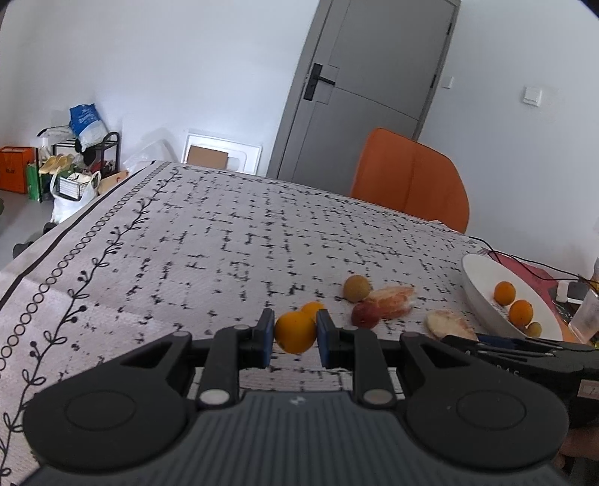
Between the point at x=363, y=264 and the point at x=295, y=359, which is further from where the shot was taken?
the point at x=363, y=264
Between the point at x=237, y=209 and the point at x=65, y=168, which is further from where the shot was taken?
the point at x=65, y=168
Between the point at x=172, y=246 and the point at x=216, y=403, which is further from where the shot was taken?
the point at x=172, y=246
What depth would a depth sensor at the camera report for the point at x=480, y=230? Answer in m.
~1.060 m
